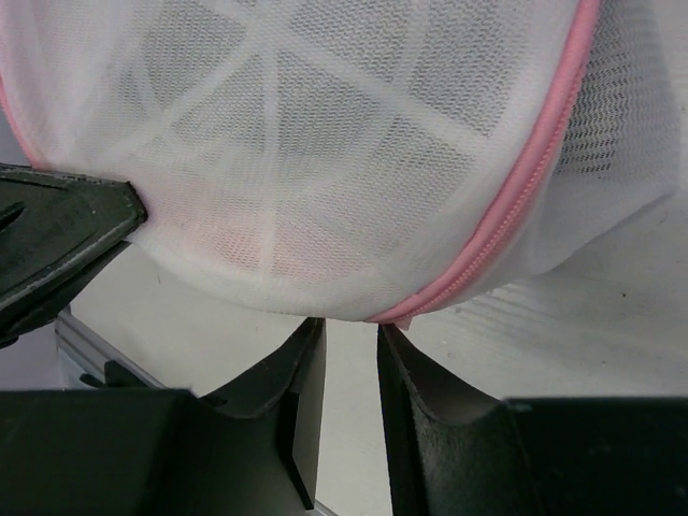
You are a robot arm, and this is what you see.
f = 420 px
Guess how far the spot at <137, 31> is from the lens. Use inches. Answer: 4.3
I'm wondering how far the spot at <626, 423> is from the spot at <493, 300>. Use inches. Answer: 6.9
The spot at <103, 376> — depth? Use inches. Answer: 21.3
